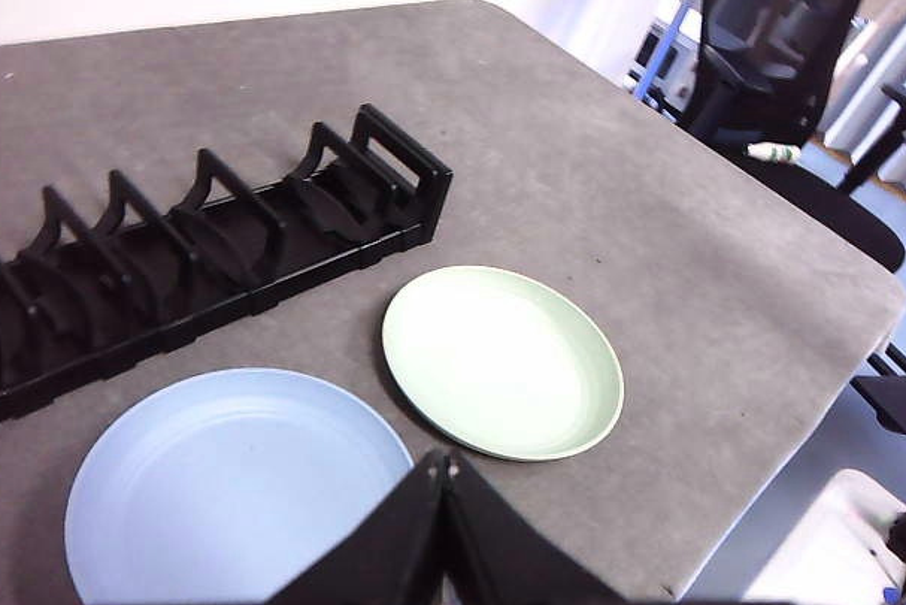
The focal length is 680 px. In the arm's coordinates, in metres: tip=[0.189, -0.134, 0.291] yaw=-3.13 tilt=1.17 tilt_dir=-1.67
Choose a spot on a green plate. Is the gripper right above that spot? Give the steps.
Green plate: pixel (506, 365)
Going straight down, the gripper lands: below the picture
Offset right in the picture: about 0.123 m
Offset up in the picture: about 0.307 m
Picture right, in the arm's axes = (cos(yaw), sin(yaw)) = (cos(-3.13), sin(-3.13)) = (-1.000, -0.012)
Picture up, in the arm's axes = (-sin(yaw), cos(yaw)) = (0.012, -1.000)
Move = offset right * picture right + offset up * picture up = 0.123 * (-1.000, -0.012) + 0.307 * (0.012, -1.000) = (-0.119, -0.308) m
Goal = tip + move = (0.189, -0.134) + (-0.119, -0.308) = (0.070, -0.442) m
Length of the move = sqrt((-0.119)^2 + (-0.308)^2) = 0.330 m
Lined up (within 0.02 m)? 0.330 >= 0.02, so no
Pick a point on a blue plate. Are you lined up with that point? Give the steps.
Blue plate: pixel (220, 487)
Going straight down, the gripper lands: below the picture
Offset right in the picture: about -0.075 m
Offset up in the picture: about 0.163 m
Picture right, in the arm's axes = (cos(yaw), sin(yaw)) = (cos(-3.13), sin(-3.13)) = (-1.000, -0.012)
Picture up, in the arm's axes = (-sin(yaw), cos(yaw)) = (0.012, -1.000)
Move = offset right * picture right + offset up * picture up = -0.075 * (-1.000, -0.012) + 0.163 * (0.012, -1.000) = (0.077, -0.162) m
Goal = tip + move = (0.189, -0.134) + (0.077, -0.162) = (0.266, -0.296) m
Length of the move = sqrt(0.077^2 + (-0.162)^2) = 0.179 m
Lined up (within 0.02 m)? 0.179 >= 0.02, so no
